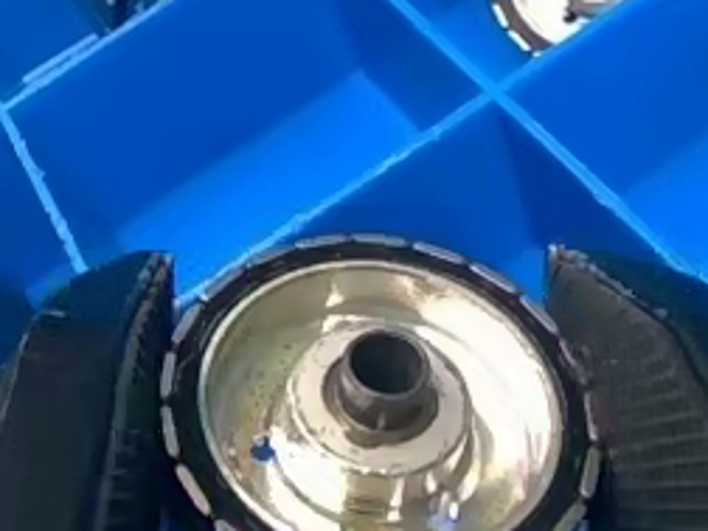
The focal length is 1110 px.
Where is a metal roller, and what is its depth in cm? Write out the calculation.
Position in the image: (377, 434)
Edge pixels: (176, 483), (597, 457)
Size in pixels = √((597 − 176)² + (483 − 457)²) = 422 px
Actual size ≈ 3.2 cm
Depth = focal length × actual size ÷ size in pixels = 1110 × 3.2 ÷ 422 = 8.4 cm
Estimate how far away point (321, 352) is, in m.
0.088
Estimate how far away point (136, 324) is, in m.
0.084
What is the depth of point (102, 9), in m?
0.198
